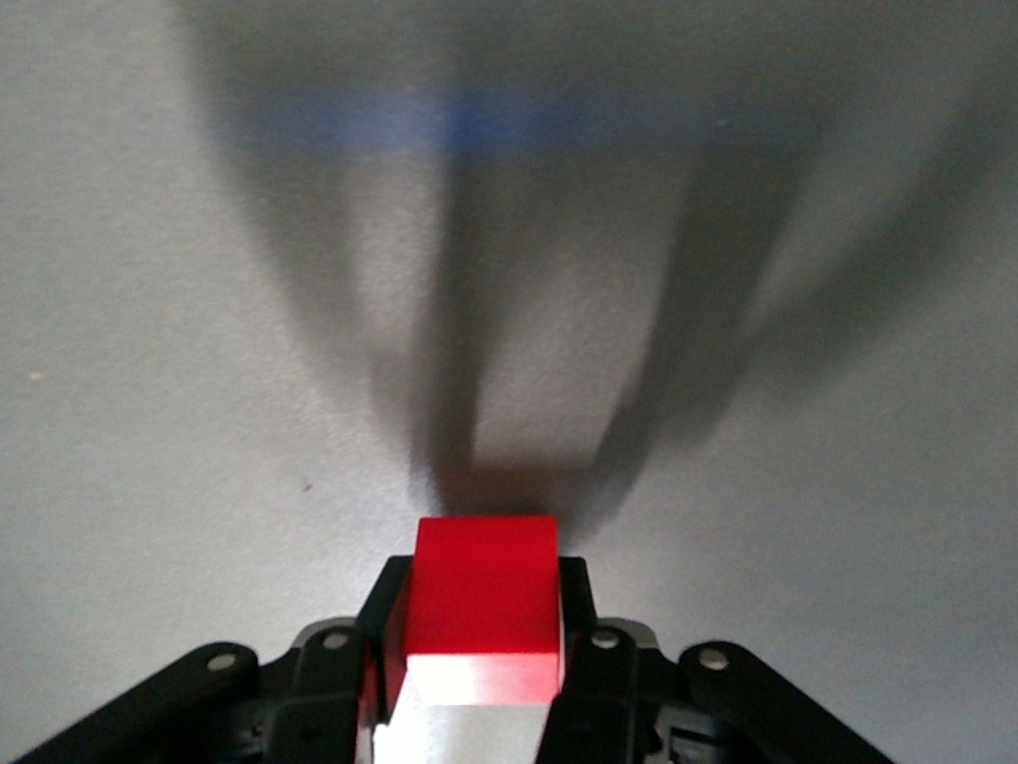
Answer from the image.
how wide the red cube is?
Answer:
around 0.033 m
Work out how far the red cube is from the camera's viewpoint.
Answer:
around 0.129 m
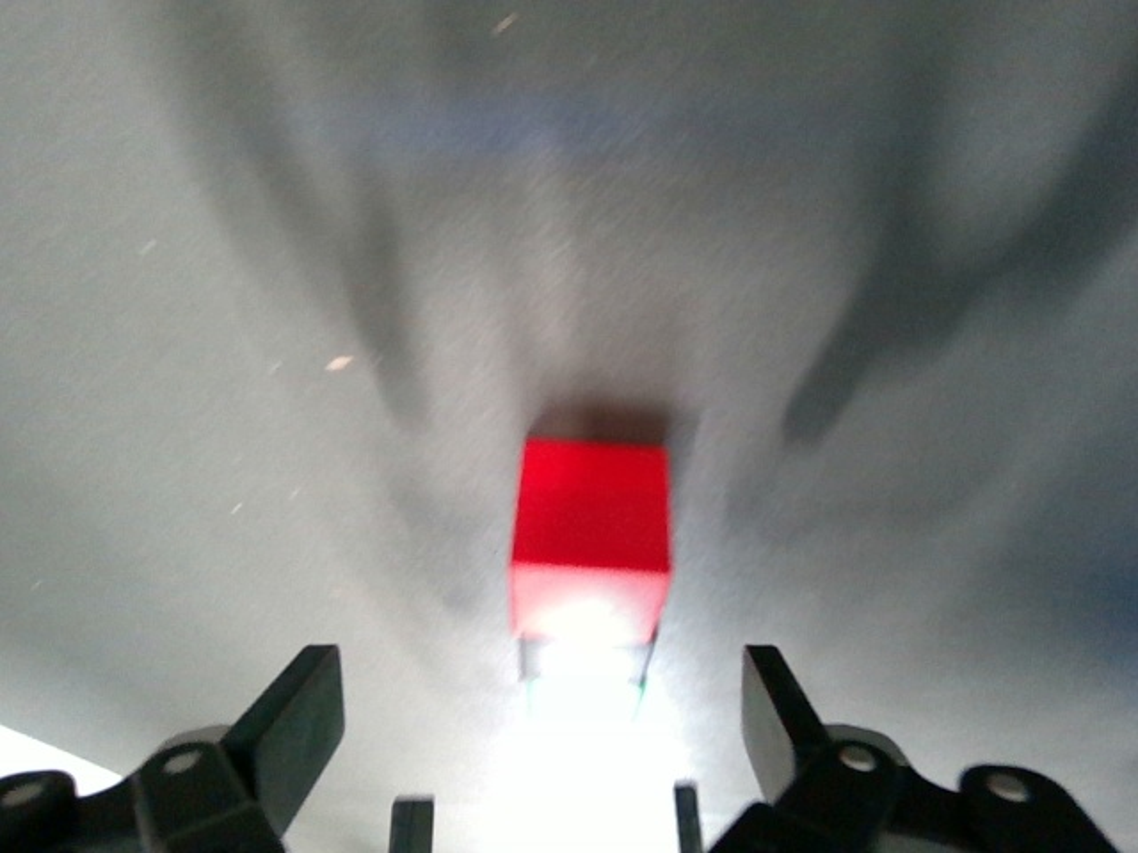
Work out how far the red cube is from the camera's viewpoint.
Answer:
around 0.140 m
